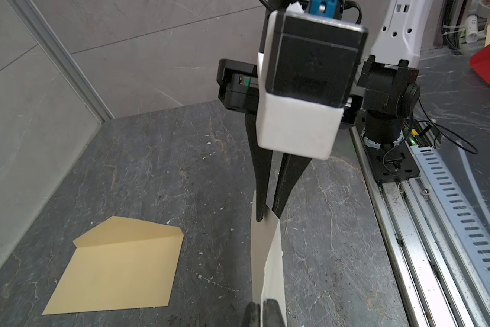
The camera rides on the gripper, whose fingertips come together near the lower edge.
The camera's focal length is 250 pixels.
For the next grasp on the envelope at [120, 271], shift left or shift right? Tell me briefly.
Left, no doubt.
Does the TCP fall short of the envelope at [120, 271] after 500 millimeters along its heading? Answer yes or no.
no
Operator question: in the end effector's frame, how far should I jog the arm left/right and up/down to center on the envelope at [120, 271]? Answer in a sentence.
It's 237 millimeters to the left and 235 millimeters down in the gripper's frame.
